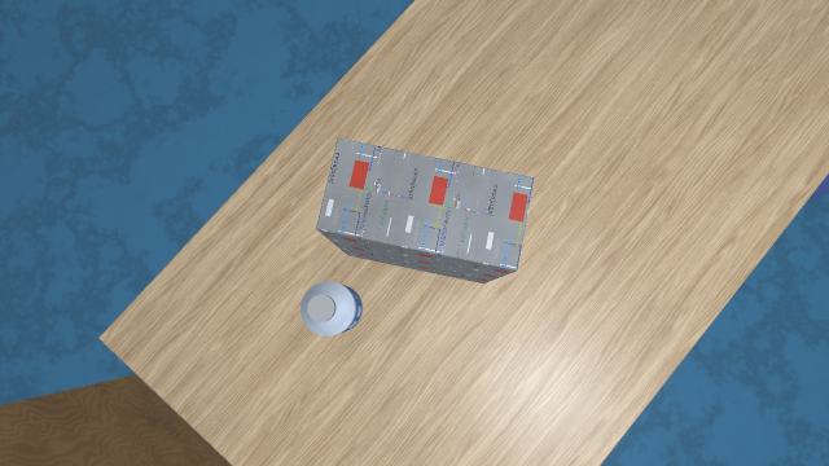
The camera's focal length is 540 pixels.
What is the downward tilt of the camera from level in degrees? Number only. 82
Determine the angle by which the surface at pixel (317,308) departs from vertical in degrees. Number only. 90
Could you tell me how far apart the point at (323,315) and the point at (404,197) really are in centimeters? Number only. 17.6
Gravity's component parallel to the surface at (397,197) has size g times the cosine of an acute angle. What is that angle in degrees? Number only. 90
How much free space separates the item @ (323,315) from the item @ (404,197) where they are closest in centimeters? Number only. 4.2
